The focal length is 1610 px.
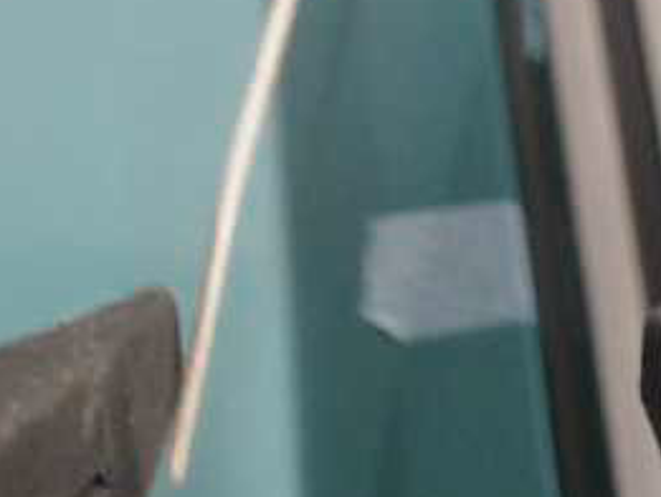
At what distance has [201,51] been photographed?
0.227 meters

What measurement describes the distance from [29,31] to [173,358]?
7.6cm

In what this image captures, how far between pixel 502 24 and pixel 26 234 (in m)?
0.068

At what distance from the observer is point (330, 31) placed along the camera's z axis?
0.763 ft

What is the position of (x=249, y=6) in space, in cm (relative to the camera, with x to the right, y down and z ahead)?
(-1.2, -3.5, 23.2)

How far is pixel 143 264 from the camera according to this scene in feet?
0.695

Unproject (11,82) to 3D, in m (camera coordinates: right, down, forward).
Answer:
(-0.043, -0.022, 0.219)

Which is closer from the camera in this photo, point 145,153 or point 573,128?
point 573,128

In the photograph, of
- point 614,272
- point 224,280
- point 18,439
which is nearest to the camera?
point 18,439

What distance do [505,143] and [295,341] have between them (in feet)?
0.145

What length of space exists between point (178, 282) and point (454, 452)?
1.67 inches

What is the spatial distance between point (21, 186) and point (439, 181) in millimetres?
57

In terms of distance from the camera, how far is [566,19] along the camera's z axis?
0.200 meters

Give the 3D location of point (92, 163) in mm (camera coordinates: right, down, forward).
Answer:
(-32, -11, 217)

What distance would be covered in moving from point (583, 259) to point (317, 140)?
0.177 feet

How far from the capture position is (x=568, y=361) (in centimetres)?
18.6

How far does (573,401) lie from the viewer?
18.4 cm

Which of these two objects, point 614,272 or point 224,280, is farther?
point 224,280

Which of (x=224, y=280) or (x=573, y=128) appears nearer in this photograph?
(x=573, y=128)

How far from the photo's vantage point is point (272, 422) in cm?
20.6

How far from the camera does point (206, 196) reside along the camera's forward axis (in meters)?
0.218

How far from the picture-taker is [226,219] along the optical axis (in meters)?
0.217

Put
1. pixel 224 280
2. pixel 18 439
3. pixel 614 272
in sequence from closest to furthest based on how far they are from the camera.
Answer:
pixel 18 439 < pixel 614 272 < pixel 224 280
